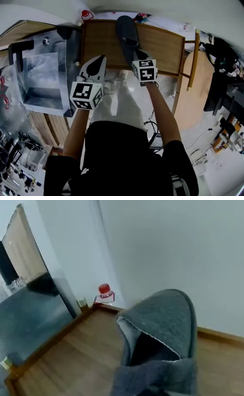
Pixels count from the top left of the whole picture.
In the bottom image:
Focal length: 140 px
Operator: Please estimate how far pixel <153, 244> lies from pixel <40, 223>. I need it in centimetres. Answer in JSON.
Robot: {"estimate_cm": 29.2}
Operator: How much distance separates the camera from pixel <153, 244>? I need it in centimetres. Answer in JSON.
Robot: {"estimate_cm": 37.1}
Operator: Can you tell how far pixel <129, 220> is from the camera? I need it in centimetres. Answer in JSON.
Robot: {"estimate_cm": 37.4}
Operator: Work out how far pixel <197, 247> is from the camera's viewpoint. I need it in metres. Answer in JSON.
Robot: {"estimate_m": 0.305}
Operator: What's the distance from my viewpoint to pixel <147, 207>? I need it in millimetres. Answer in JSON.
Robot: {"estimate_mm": 329}
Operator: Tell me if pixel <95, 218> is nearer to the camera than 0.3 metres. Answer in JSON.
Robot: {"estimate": false}
